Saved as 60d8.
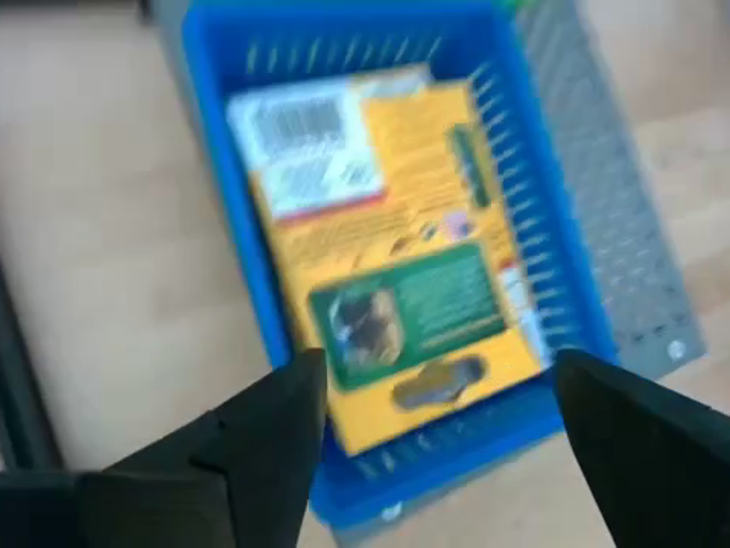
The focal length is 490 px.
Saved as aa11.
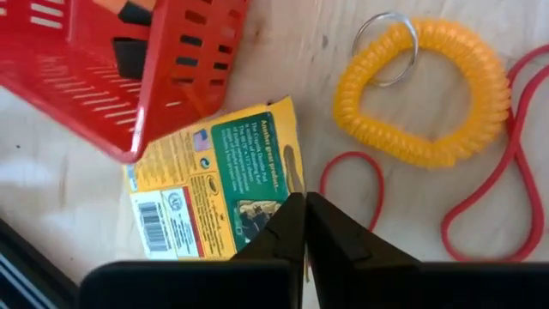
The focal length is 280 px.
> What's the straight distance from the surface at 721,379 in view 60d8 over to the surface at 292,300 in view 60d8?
17.4 inches
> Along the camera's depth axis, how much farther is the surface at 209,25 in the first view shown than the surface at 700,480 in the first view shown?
5.7 inches
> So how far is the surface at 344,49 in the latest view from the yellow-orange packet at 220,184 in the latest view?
3.3 inches
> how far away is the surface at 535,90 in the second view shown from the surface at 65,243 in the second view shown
11.8 inches
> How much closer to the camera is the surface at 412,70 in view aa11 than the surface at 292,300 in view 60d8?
3.7 inches
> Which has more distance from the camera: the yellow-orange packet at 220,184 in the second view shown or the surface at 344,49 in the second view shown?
The yellow-orange packet at 220,184 in the second view shown
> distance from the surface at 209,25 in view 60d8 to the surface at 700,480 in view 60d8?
8.6 inches
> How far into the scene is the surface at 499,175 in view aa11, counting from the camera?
3.7 inches
